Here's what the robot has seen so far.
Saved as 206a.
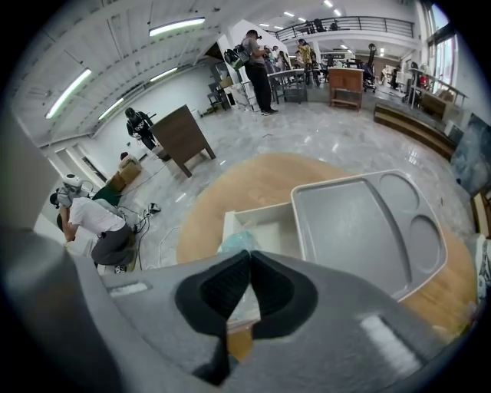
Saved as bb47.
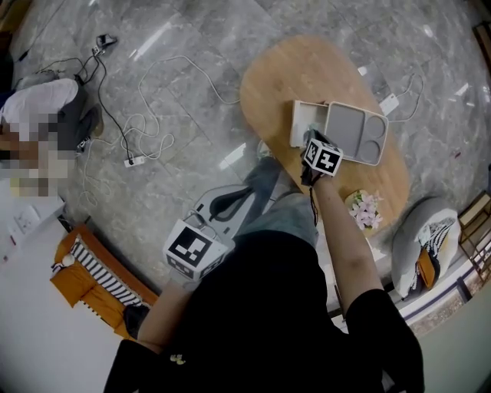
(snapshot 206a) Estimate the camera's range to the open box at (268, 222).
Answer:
0.23 m
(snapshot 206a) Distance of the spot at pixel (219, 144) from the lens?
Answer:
1.83 m
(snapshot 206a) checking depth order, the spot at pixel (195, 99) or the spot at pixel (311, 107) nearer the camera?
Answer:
The spot at pixel (311, 107)
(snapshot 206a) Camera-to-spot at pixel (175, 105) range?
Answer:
3.78 m
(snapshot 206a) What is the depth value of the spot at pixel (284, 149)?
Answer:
1.21 m
